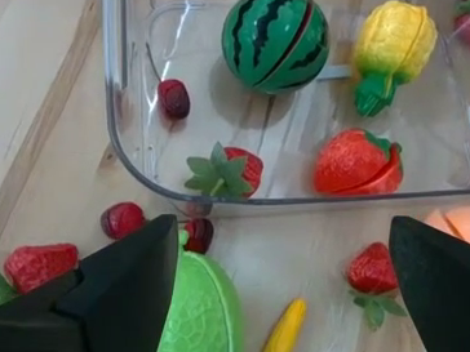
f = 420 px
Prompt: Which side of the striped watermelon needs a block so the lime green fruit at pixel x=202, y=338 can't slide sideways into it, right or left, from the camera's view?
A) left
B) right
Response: A

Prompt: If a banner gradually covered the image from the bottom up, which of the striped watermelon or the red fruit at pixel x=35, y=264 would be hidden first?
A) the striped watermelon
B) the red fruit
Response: B

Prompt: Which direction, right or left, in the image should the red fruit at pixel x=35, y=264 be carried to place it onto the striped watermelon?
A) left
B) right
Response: B

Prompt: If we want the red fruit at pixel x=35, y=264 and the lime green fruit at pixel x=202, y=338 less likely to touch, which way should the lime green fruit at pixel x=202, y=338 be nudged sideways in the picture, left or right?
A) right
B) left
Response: A

